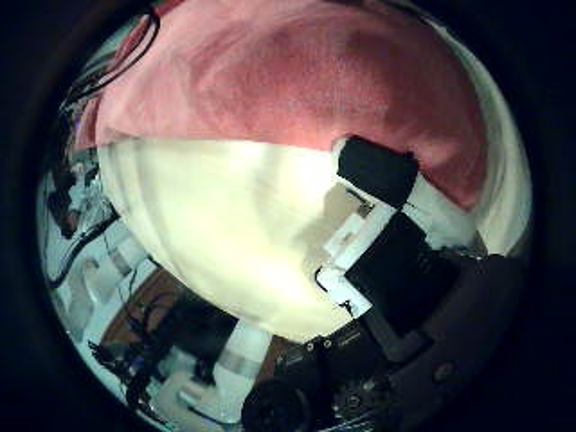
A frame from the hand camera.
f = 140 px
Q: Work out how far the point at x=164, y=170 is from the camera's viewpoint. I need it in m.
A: About 0.092 metres.
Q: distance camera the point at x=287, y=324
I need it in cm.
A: About 18.3 centimetres.
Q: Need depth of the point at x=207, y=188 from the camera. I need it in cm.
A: About 8.6 centimetres.
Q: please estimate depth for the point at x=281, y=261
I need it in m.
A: About 0.101 metres.
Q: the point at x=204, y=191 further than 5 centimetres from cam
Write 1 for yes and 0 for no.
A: 1
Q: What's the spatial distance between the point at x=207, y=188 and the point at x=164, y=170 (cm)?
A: About 5.6 centimetres.
